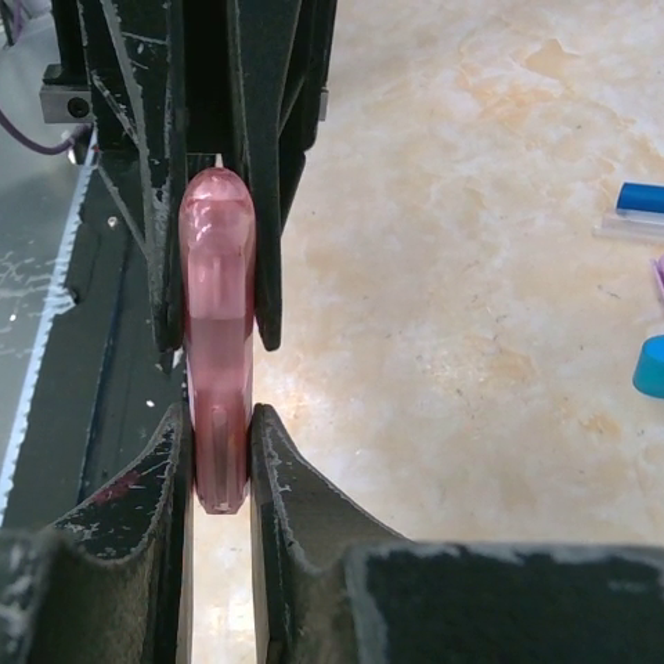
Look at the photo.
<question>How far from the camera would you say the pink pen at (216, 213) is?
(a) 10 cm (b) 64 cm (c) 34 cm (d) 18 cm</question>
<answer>(a) 10 cm</answer>
